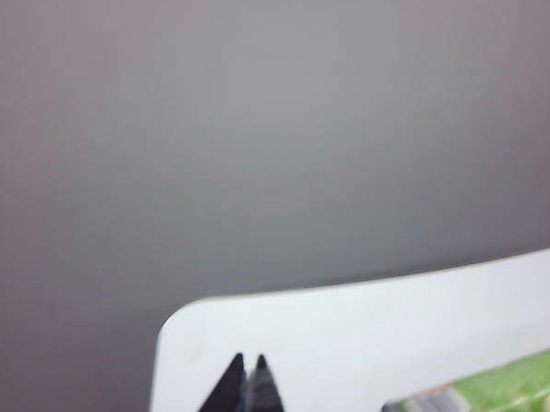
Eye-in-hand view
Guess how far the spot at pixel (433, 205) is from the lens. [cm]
85.4 centimetres
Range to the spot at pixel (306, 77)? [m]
0.700 metres
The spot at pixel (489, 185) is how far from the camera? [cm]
85.4 centimetres
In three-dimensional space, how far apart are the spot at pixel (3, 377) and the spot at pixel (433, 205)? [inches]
38.3 inches
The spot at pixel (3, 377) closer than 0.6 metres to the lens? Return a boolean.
false
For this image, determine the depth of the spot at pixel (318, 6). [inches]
25.9 inches
